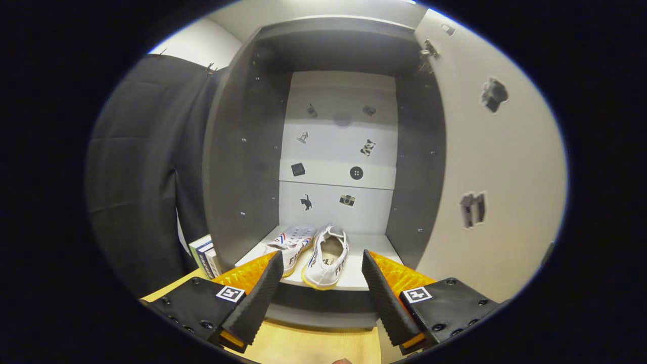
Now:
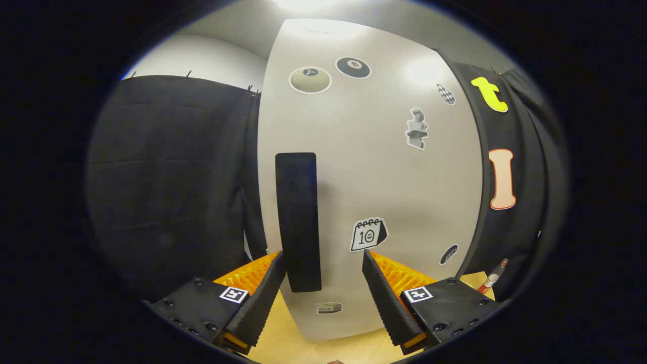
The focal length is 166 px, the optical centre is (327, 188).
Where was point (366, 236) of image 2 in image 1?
hidden
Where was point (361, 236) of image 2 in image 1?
hidden
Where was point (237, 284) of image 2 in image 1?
on the gripper
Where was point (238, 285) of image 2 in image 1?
on the gripper
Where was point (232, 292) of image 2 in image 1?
on the gripper
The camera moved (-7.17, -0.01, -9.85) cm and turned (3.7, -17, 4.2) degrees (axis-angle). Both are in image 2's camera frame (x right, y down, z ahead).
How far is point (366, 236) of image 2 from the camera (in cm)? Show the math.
In image 1: hidden, so can't triangulate
Depth by eye ~ 17.0 cm
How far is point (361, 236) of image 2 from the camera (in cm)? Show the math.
In image 1: hidden, so can't triangulate
Depth by eye ~ 16.9 cm
